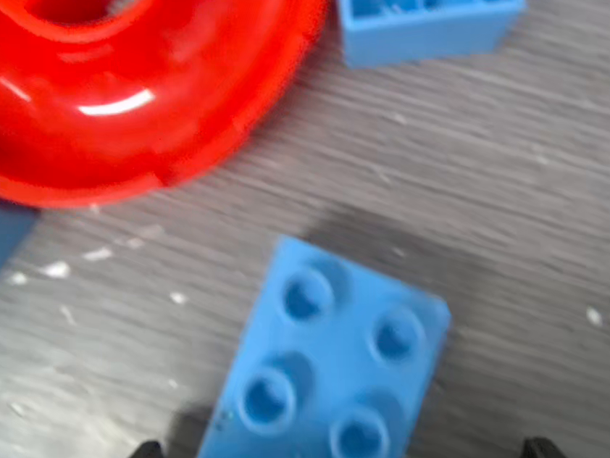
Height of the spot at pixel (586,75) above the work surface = 0 centimetres
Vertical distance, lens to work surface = 10 centimetres
